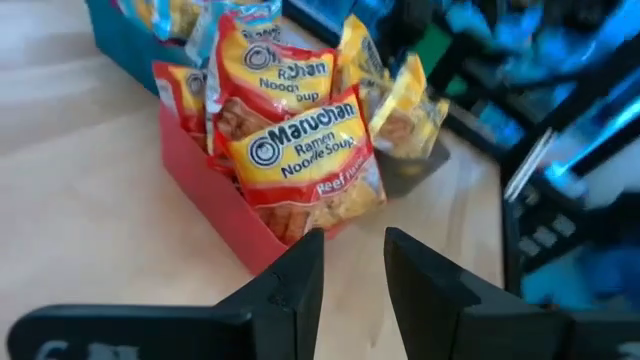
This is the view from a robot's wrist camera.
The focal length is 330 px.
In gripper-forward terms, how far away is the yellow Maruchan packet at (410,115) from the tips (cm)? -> about 25.7 centimeters
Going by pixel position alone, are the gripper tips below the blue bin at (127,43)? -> yes
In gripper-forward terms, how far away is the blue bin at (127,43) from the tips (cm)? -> about 27.1 centimeters
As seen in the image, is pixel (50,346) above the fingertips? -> no
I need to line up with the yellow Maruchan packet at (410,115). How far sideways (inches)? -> right: 3.3 inches
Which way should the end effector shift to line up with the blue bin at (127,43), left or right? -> left
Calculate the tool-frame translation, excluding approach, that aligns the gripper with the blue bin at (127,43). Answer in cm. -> left: 21.7 centimeters, up: 7.9 centimeters
